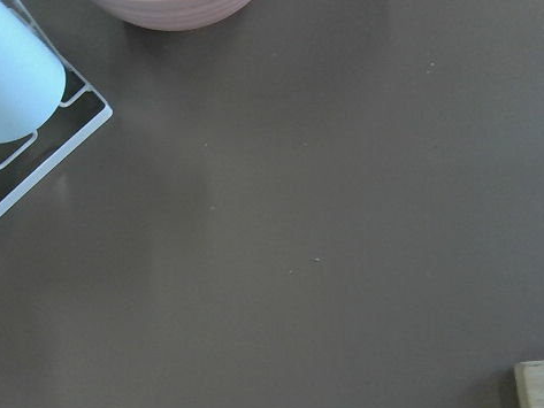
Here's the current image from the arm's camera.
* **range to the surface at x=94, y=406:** 0.37 m.
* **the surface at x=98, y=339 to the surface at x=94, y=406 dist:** 0.05 m.
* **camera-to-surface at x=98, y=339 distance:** 0.38 m.
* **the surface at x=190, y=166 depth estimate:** 0.42 m.
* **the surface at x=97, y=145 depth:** 0.42 m.
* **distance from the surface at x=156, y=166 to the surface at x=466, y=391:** 0.28 m.
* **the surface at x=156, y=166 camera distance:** 0.42 m.
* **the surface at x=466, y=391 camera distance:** 0.37 m.
